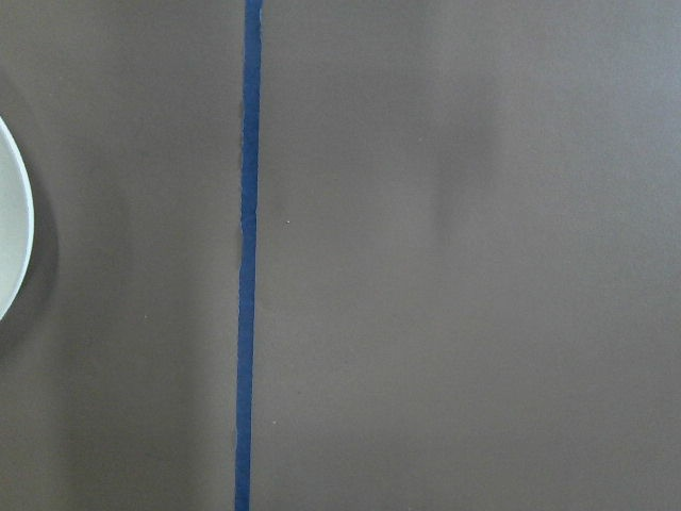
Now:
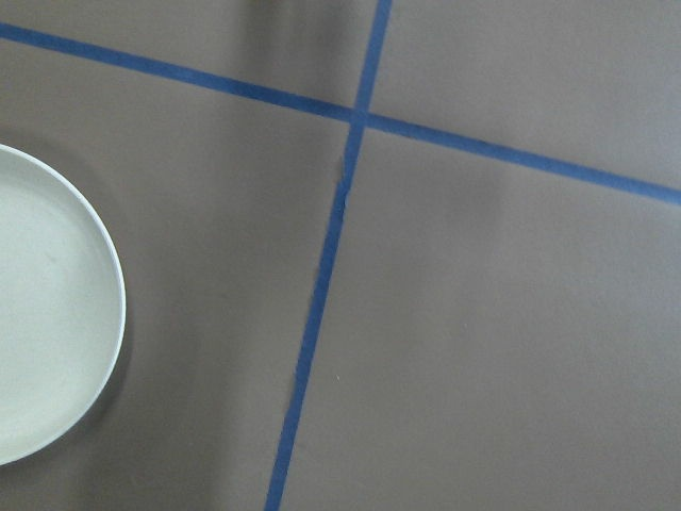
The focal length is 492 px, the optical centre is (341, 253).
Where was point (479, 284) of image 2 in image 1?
[430, 91]
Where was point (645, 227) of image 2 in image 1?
out of view
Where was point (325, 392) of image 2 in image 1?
[277, 240]
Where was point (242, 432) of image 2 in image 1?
[197, 297]
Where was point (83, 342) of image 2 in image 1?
out of view
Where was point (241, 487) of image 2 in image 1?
[208, 352]
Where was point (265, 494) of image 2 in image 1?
[235, 355]
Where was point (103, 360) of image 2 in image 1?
[24, 242]
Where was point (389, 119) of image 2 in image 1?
out of view
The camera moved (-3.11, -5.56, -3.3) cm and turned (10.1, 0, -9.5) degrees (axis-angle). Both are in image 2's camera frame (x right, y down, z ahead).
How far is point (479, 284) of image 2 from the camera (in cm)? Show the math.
Match in image 1: (430, 91)
Lens distortion: small
Corrected for the turn = (430, 91) rotated by (-10.1, 0, 9.5) degrees = (444, 198)
Shift in y = 198 - 284 = -86 px
Pixels from centre = 198 - 253 = -55 px
Depth = (focal length * move down - pixels from centre * move ahead) / shift = (492 * (-5.56) - (-55) * (-3.3)) / (-86) = (-2735.52 - 181.5) / (-86) = -2917.02 / (-86) = 33.9 cm
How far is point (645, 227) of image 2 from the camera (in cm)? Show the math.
Match in image 1: out of view, so can't triangulate
Estimated depth ≈ 34.7 cm
